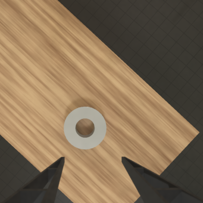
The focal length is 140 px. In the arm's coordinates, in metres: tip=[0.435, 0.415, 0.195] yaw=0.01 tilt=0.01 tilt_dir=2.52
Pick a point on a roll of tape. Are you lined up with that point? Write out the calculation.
Roll of tape: at (80, 138)
Where the gripper would land: (88, 133)
Error right in the picture: about -0.014 m
Error up in the picture: about -0.003 m
Picture right, in the arm's axes = (cos(yaw), sin(yaw)) = (cos(0.01), sin(0.01)) = (1.000, 0.010)
Picture up, in the arm's axes = (-sin(yaw), cos(yaw)) = (-0.010, 1.000)
Move = error right * picture right + error up * picture up = -0.014 * (1.000, 0.010) + (-0.003) * (-0.010, 1.000) = (-0.014, -0.003) m
New position = tip + move = (0.435, 0.415) + (-0.014, -0.003) = (0.421, 0.412) m
Length of the move = sqrt((-0.014)^2 + (-0.003)^2) = 0.014 m
Lined up (within 0.02 m)? 0.014 < 0.02, so yes
